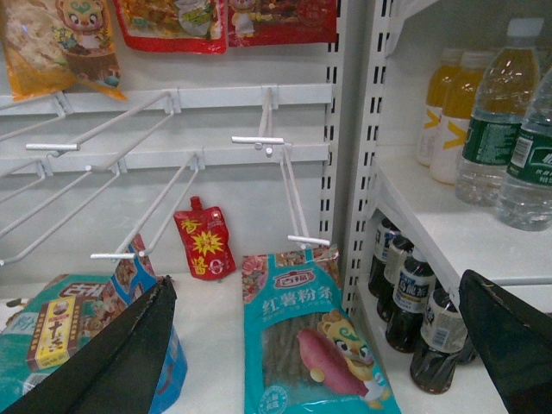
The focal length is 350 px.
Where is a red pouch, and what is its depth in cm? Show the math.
Position in the image: (202, 226)
Edge pixels: (184, 244), (227, 231)
Apparent span = √((227 - 184)² + (244 - 231)²) = 45 px
True span ≈ 9.0 cm
Distance = focal length · true span / apparent span = 350 · 9.0 / 45 = 70.0 cm
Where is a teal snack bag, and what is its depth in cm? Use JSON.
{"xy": [309, 364], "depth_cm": 47.8}
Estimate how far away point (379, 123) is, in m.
0.608
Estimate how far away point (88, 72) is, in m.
0.471
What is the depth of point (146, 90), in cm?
51.5
